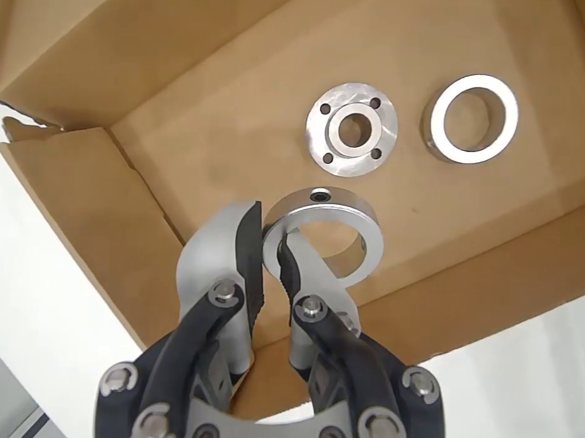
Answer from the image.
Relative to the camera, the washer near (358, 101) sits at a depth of 7.0 inches.
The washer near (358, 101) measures 2.2 inches across.
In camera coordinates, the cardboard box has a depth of 6.5 inches.
